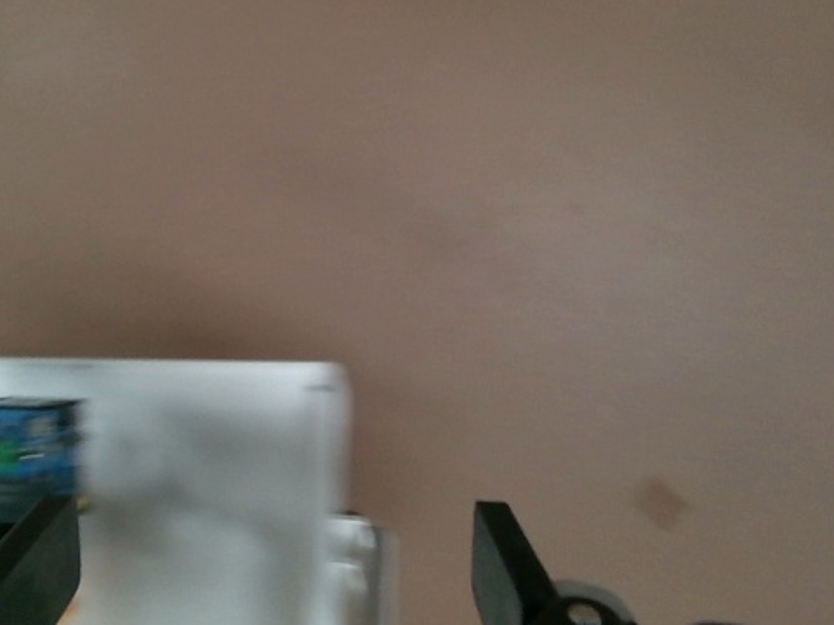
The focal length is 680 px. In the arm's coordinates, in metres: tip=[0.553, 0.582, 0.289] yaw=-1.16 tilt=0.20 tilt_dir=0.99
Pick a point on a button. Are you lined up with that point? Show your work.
Button: pixel (19, 457)
Where the gripper would land: (319, 441)
Gap right in the image ~ -0.094 m
Gap up in the image ~ 0.002 m
Image right, in the arm's axes = (cos(yaw), sin(yaw)) = (cos(-1.16), sin(-1.16)) = (0.399, -0.917)
Image up, in the arm's axes = (-sin(yaw), cos(yaw)) = (0.917, 0.399)
Move = gap right * image right + gap up * image up = -0.094 * (0.399, -0.917) + 0.002 * (0.917, 0.399) = (-0.036, 0.087) m
Goal = tip + move = (0.553, 0.582) + (-0.036, 0.087) = (0.517, 0.669) m
Length of the move = sqrt((-0.036)**2 + 0.087**2) = 0.094 m
Lined up (within 0.02 m)? 0.094 >= 0.02, so no
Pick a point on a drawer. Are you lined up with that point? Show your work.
Drawer: pixel (218, 509)
Where the gripper would land: (319, 441)
Gap right in the image ~ -0.038 m
Gap up in the image ~ -0.026 m
Image right, in the arm's axes = (cos(yaw), sin(yaw)) = (cos(-1.16), sin(-1.16)) = (0.399, -0.917)
Image up, in the arm's axes = (-sin(yaw), cos(yaw)) = (0.917, 0.399)
Move = gap right * image right + gap up * image up = -0.038 * (0.399, -0.917) + (-0.026) * (0.917, 0.399) = (-0.039, 0.024) m
Goal = tip + move = (0.553, 0.582) + (-0.039, 0.024) = (0.514, 0.606) m
Length of the move = sqrt((-0.039)**2 + 0.024**2) = 0.046 m
Lined up (within 0.02 m)? 0.046 >= 0.02, so no
